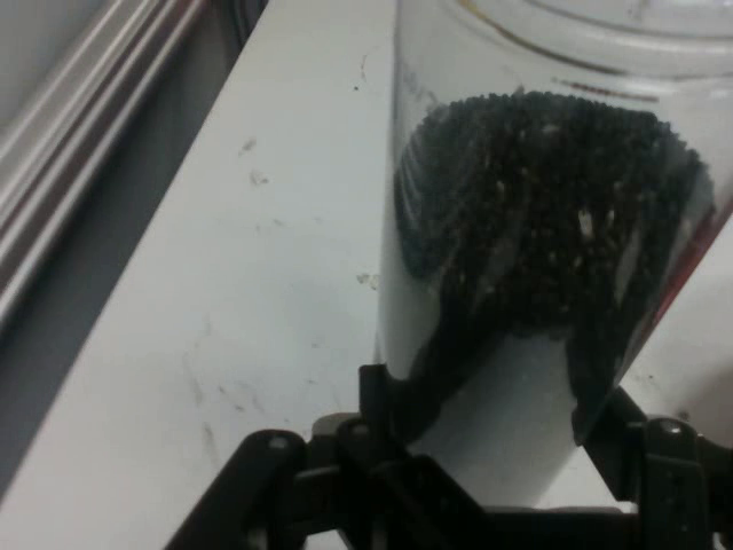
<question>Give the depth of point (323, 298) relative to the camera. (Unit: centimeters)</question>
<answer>Approx. 40 cm</answer>
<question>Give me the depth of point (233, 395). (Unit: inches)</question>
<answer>Approx. 14 in</answer>
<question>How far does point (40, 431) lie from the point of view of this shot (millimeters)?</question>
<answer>Approx. 364 mm</answer>
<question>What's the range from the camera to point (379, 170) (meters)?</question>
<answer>Approx. 0.47 m</answer>
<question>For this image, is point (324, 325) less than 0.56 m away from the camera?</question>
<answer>Yes</answer>
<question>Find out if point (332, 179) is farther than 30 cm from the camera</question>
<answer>Yes</answer>
